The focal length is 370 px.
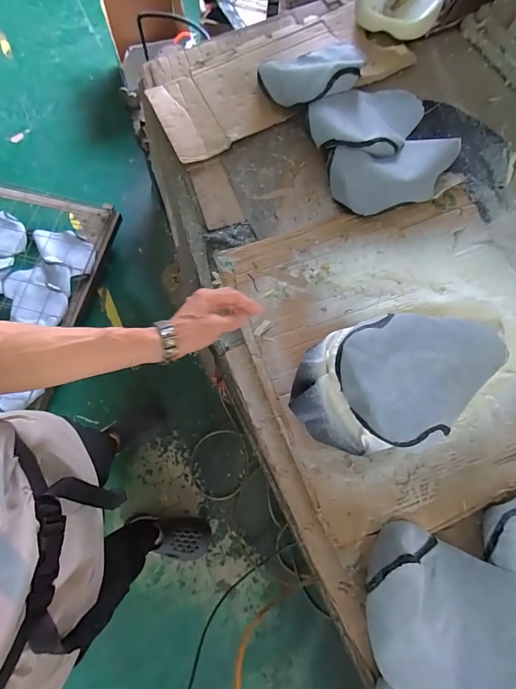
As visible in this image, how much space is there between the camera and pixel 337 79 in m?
0.78

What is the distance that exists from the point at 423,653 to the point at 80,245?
1.49 m

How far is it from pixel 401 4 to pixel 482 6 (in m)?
0.21

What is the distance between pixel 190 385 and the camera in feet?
4.66

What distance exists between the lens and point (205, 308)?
481 mm

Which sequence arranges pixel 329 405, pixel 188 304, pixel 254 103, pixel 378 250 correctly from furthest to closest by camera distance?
pixel 254 103, pixel 378 250, pixel 329 405, pixel 188 304

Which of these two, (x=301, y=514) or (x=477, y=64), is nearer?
(x=301, y=514)

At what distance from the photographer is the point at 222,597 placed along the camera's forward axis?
4.015 ft

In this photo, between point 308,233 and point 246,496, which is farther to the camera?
point 246,496

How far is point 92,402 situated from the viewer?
133.9 centimetres

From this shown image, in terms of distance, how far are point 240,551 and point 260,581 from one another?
10.7 centimetres

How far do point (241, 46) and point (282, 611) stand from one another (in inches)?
65.52

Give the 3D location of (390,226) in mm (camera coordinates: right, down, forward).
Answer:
(276, -249, 779)

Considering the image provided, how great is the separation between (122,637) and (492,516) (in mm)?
1166

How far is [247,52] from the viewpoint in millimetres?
891

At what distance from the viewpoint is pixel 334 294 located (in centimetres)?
73.2

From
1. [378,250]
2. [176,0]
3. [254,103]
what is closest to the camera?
[378,250]

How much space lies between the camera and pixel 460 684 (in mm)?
528

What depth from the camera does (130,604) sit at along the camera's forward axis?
1.22 meters

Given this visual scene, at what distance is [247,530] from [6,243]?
1424 mm

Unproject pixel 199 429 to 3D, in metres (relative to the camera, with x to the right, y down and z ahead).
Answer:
(-0.221, 0.313, 1.380)

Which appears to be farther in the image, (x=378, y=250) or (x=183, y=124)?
(x=183, y=124)

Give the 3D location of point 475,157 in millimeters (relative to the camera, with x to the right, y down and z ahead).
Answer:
(489, -423, 844)
